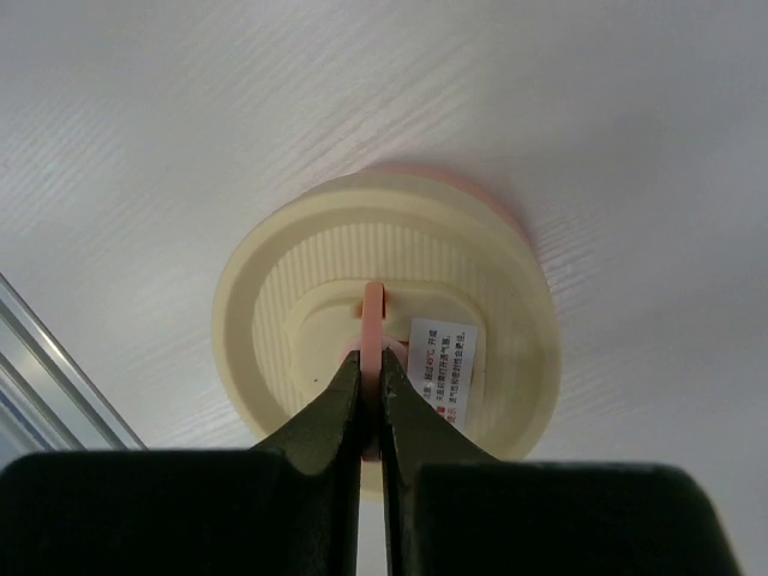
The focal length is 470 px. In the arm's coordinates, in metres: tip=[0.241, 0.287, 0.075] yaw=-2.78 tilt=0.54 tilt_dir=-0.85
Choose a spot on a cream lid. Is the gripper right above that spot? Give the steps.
Cream lid: at (276, 312)
Going straight down, the gripper lands at: (403, 286)
Gap right in the image ≈ -0.031 m
Gap up in the image ≈ 0.012 m, ignoring height (the point only appears below the landing spot because of the viewpoint)
Image right, in the arm's axes = (cos(yaw), sin(yaw)) = (cos(-2.78), sin(-2.78)) = (-0.935, -0.354)
Image up, in the arm's axes = (-sin(yaw), cos(yaw)) = (0.354, -0.935)
Move = gap right · image right + gap up · image up = -0.031 · (-0.935, -0.354) + 0.012 · (0.354, -0.935) = (0.033, 0.000) m
Target = tip + move = (0.241, 0.287) + (0.033, 0.000) = (0.274, 0.287) m
Length of the move = √(0.033² + 0.000²) = 0.033 m
Lined up (within 0.02 m)? 0.033 ≥ 0.02, so no
